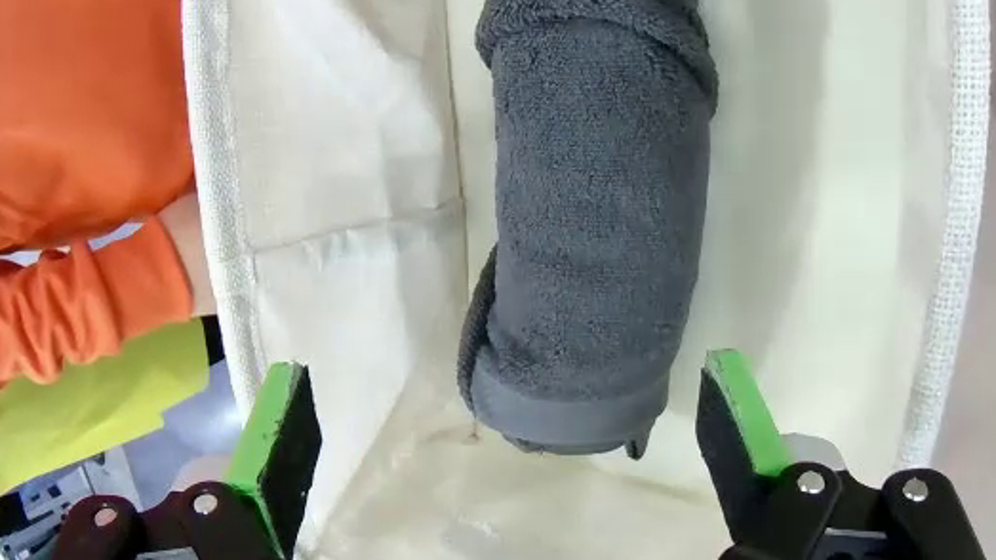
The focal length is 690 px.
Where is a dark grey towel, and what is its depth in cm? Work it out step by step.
Pixel: (595, 174)
Endpoints: (498, 157), (710, 168)
Size in pixels = √((710 − 498)² + (168 − 157)²) = 212 px
Actual size ≈ 6.8 cm
Depth = focal length × actual size / size in pixels = 690 × 6.8 / 212 = 22.1 cm
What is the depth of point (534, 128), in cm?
20.8
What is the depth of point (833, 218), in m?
0.235
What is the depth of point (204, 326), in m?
1.575
